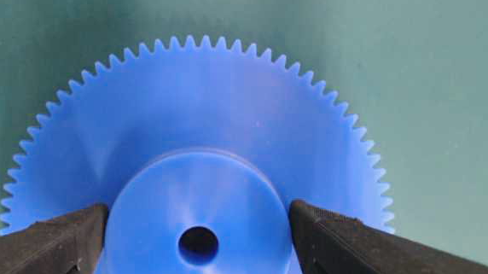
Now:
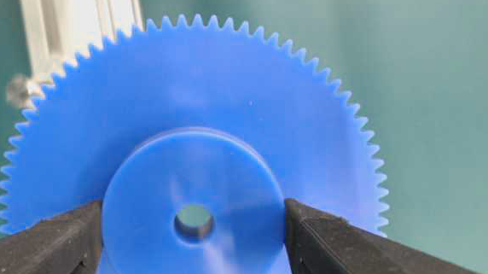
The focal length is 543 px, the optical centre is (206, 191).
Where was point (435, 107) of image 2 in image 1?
out of view
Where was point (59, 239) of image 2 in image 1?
moved
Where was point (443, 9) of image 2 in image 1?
out of view
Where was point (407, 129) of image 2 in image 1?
out of view
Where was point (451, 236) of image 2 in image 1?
[363, 41]
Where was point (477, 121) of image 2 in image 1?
out of view
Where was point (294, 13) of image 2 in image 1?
out of view
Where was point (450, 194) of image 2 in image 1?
out of view
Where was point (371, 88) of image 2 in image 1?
out of view
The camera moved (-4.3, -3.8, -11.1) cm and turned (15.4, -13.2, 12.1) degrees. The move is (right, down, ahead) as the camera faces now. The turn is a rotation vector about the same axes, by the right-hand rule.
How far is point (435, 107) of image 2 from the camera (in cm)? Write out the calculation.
Match in image 1: out of view, so can't triangulate
Depth ≈ 28.5 cm
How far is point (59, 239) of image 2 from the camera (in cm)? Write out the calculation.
Match in image 1: it moved, so can't triangulate
Depth ≈ 12.5 cm
